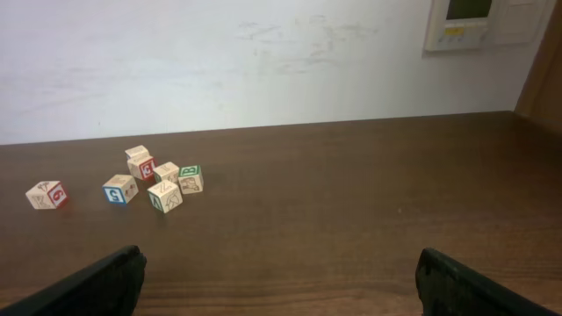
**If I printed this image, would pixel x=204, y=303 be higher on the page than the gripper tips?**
No.

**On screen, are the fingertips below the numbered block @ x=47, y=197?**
Yes.

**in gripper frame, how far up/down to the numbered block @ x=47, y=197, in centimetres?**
14.5 centimetres down.

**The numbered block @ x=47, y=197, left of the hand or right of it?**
Left.

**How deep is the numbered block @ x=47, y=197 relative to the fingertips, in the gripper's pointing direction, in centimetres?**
26.4 centimetres.

